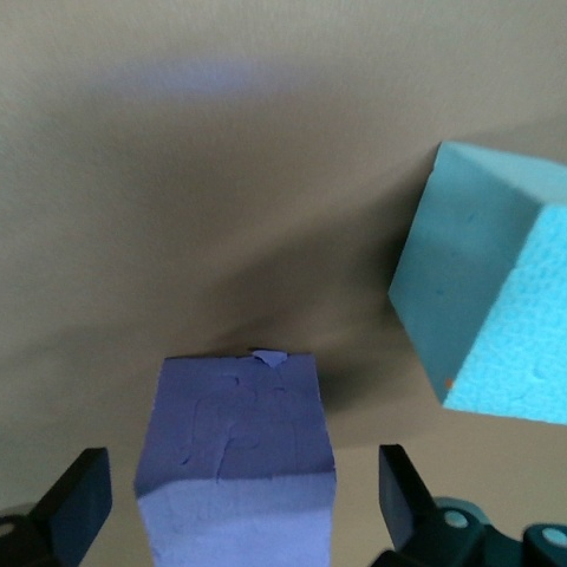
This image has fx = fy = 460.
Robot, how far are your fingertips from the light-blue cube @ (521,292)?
about 10.7 cm
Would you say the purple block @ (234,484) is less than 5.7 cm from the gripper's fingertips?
yes
